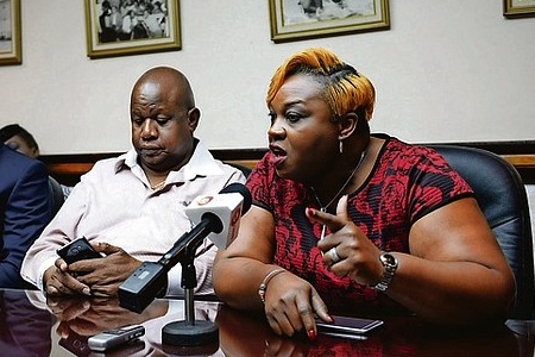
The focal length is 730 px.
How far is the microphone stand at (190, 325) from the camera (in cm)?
134.6
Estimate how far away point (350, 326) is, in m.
1.395
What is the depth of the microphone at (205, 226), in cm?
128.0
